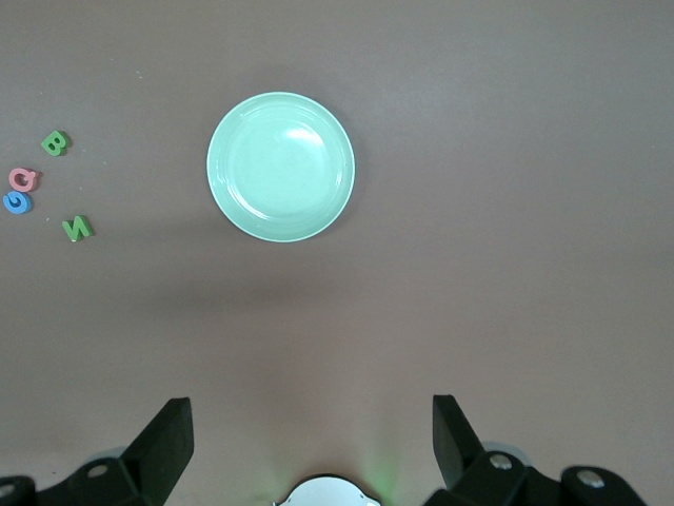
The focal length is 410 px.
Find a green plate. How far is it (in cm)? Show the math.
Position in the image: (279, 162)
Edge pixels: (227, 113), (333, 219)
Apparent size = √((333 − 227)² + (219 − 113)²) = 150 px
Physical size ≈ 19.7 cm
Distance = focal length × physical size ÷ apparent size = 410 × 19.7 ÷ 150 = 53.8 cm
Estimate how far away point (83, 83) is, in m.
0.540
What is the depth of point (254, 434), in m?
0.678
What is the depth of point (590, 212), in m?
0.594
